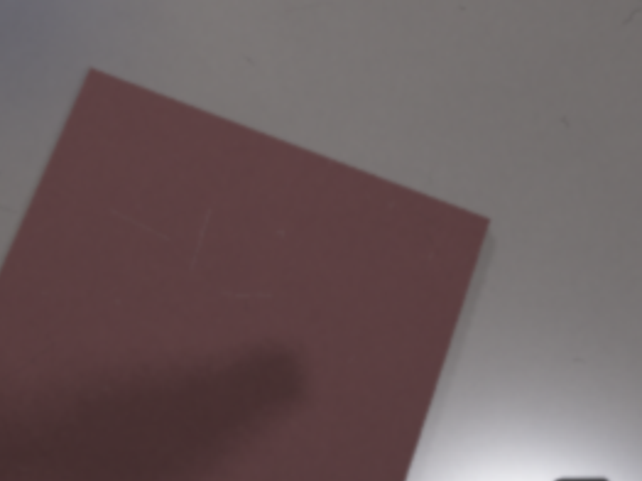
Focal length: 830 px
What's the distance to the tile near (x=209, y=359) from the camera position? Answer: 17.2 cm.
Estimate the distance from the camera to the spot at (x=491, y=398). Answer: It's roughly 18.3 cm from the lens.
does the camera sit more than 30 cm from the spot at (x=442, y=332) Answer: no
does the camera sit more than 26 cm from the spot at (x=118, y=173) Answer: no
Camera-to-spot at (x=82, y=204) range? Answer: That's 17.4 cm.
How far is the spot at (x=550, y=310) from where the picture was taken? Answer: 18.8 cm.
Tell me how far into the scene the spot at (x=234, y=312) sits, measured from the camera. Answer: Around 17.5 cm.
